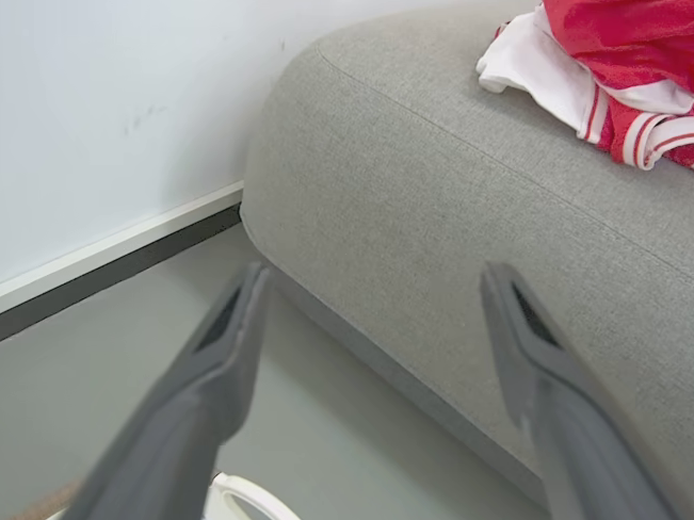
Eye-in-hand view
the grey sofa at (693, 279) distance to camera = 34.7 cm
